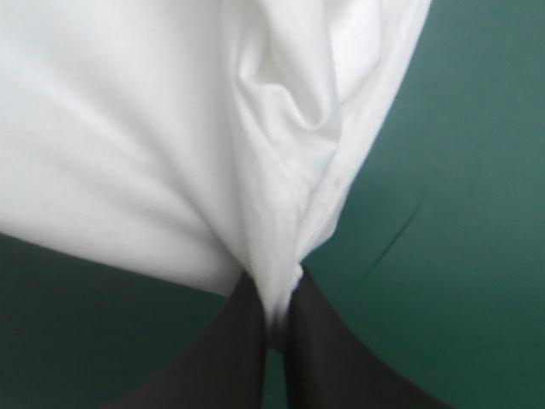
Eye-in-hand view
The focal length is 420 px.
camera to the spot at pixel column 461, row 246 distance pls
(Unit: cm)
roughly 17.9 cm
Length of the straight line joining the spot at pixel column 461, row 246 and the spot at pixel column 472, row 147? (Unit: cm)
roughly 4.1 cm
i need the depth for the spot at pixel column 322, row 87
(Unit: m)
roughly 0.122 m
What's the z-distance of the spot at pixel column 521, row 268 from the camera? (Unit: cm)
roughly 18.2 cm
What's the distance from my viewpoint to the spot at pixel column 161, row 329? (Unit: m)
roughly 0.183 m
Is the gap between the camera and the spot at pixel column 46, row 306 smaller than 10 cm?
no
